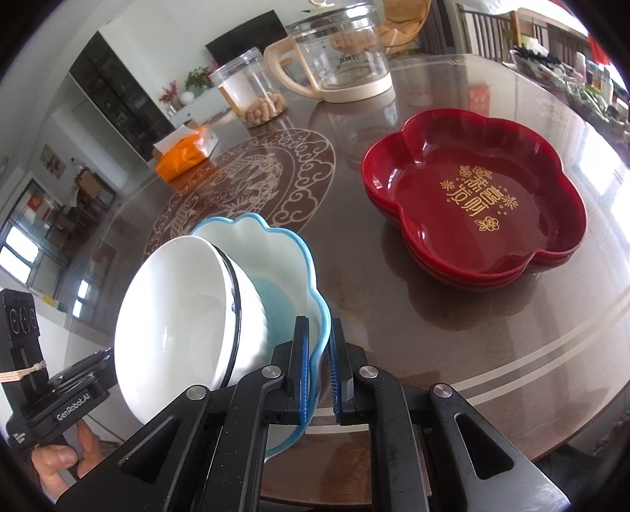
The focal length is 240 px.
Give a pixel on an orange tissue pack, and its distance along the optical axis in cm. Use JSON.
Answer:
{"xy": [184, 154], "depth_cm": 45.0}

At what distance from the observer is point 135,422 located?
194 millimetres

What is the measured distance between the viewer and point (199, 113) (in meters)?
2.334

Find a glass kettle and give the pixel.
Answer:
[338,63]

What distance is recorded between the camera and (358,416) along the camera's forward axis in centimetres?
6.4

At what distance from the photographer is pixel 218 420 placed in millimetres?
62

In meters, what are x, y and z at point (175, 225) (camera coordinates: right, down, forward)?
(-0.232, -0.059, 0.364)

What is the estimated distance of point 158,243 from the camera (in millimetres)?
360

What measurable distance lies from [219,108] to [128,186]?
2.208 m

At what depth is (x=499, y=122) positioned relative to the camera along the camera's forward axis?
0.477 feet

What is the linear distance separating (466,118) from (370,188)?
0.447 feet

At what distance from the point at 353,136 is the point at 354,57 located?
0.170 meters

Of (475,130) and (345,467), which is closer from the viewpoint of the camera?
(345,467)

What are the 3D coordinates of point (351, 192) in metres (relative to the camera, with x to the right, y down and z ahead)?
(0.041, -0.070, 0.242)

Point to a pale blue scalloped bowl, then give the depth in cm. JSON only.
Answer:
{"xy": [275, 252], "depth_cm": 15.2}

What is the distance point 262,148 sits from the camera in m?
0.374

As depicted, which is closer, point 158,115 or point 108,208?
point 158,115

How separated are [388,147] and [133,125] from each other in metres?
3.702

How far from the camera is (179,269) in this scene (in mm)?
146

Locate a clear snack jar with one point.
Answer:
(252, 94)

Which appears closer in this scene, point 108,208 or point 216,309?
point 216,309
